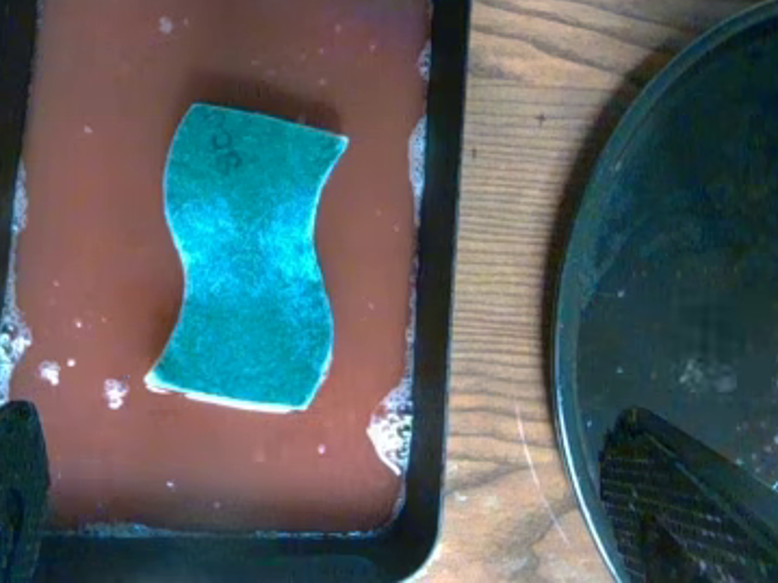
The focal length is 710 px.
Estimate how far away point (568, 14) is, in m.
0.34
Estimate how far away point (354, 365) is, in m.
0.31
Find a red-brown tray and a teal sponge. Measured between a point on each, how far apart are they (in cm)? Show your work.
Red-brown tray: at (81, 85), depth: about 29.8 cm
Teal sponge: at (252, 256), depth: about 28.9 cm
Offset in the image plane: about 10.3 cm
Depth offset = 29.8 - 28.9 = 0.9 cm
Total distance = sqrt(offset in the image plane^2 + depth offset^2) = sqrt(10.3^2 + 0.9^2) = 10.3 cm
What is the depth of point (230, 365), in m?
0.28
